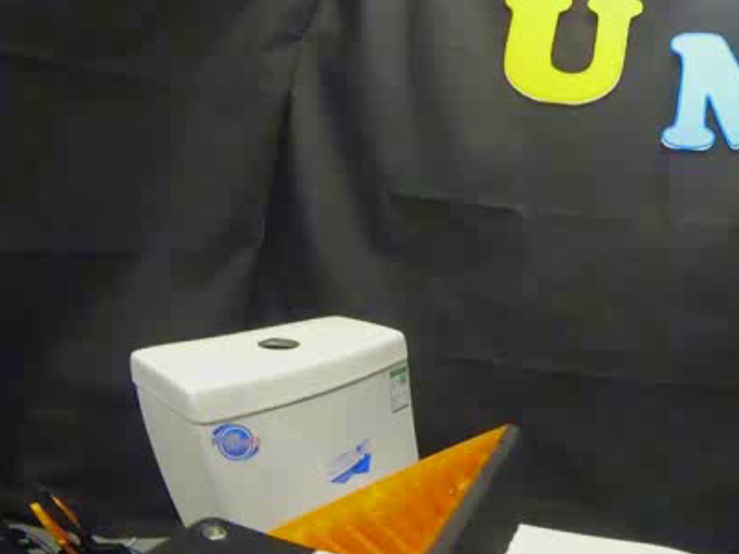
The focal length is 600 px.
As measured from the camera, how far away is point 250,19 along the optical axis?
4.278 ft

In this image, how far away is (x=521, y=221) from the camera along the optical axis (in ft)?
3.95

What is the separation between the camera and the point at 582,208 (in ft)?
3.74

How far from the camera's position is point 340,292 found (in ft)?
4.51

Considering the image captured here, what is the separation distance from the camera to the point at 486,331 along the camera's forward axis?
4.081 ft

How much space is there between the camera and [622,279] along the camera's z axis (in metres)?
1.10

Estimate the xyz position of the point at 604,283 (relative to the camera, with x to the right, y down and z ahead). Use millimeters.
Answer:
(459, 18, 1119)

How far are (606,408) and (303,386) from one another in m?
0.77

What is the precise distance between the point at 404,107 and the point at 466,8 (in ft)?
1.00

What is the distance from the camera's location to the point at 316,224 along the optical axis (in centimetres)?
137.9

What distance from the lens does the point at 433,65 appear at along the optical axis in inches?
50.31

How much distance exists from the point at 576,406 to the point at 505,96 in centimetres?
76.7

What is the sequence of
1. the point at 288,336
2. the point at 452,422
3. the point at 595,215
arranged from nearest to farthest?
the point at 288,336
the point at 595,215
the point at 452,422

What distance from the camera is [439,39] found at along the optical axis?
4.168 ft

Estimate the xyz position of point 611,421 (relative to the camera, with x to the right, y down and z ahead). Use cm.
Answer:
(46.1, 34.7, 113.1)

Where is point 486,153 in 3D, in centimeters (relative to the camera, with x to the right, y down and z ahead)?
(24.5, -30.0, 123.9)

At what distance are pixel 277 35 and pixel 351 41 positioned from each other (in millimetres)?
189

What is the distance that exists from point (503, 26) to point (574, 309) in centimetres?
74.3

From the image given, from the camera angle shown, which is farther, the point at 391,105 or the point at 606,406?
the point at 391,105

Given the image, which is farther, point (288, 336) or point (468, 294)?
point (468, 294)

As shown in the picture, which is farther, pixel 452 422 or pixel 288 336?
pixel 452 422

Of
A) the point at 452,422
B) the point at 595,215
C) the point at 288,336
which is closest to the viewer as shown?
the point at 288,336

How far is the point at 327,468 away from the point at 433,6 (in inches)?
45.20
